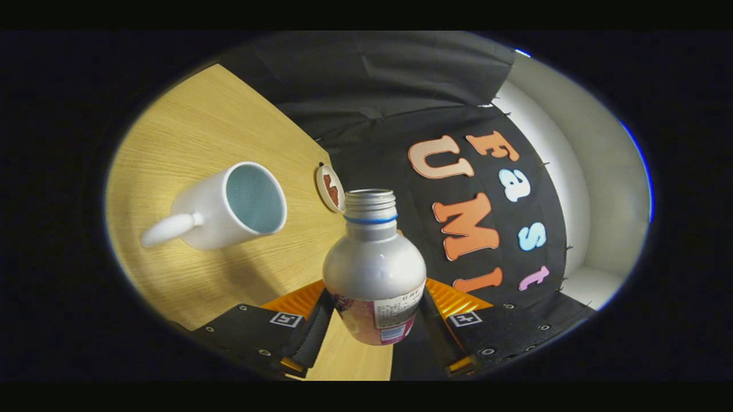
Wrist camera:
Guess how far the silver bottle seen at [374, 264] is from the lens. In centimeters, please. About 9.5 centimeters.
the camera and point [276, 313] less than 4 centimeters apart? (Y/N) N
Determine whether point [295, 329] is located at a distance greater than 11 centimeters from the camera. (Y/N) N
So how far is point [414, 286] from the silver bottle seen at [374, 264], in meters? Looks like 0.030 meters.
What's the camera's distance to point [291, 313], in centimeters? Somewhere near 8.1 centimeters.
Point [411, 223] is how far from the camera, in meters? Depth: 0.701 meters.
